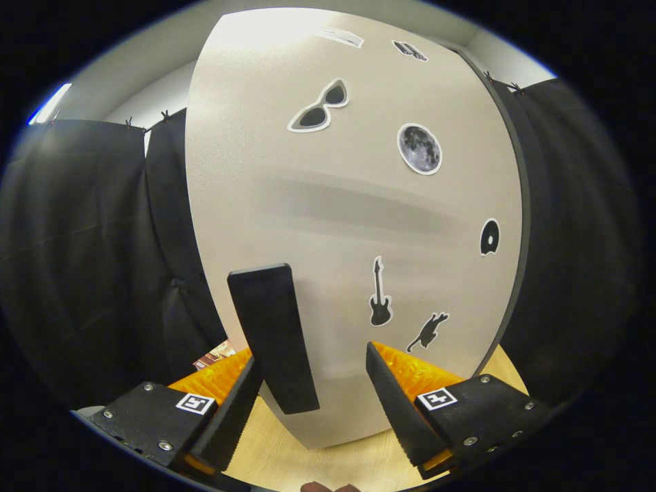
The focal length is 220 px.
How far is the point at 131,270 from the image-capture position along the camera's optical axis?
71.4cm

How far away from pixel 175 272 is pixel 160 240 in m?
0.199

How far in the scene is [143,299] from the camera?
740mm

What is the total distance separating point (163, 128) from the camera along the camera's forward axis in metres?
0.809

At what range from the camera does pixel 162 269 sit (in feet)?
2.833

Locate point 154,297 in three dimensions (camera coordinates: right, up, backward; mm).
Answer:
(-816, -271, -793)

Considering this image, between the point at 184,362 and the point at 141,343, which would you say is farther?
the point at 184,362

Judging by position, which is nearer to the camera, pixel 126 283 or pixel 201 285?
pixel 126 283

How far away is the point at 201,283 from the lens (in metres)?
0.950

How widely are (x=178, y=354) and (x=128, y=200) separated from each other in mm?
917

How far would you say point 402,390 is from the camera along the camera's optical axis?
0.274ft

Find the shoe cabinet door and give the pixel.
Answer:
[351, 206]

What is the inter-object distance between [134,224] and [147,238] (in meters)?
0.110

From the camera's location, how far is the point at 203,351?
0.922 meters

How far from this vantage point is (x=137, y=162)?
76.1 cm

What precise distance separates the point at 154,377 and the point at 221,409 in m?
1.164

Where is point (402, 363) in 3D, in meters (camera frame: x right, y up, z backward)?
(0.047, -0.080, -0.113)

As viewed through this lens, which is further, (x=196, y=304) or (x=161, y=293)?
(x=196, y=304)
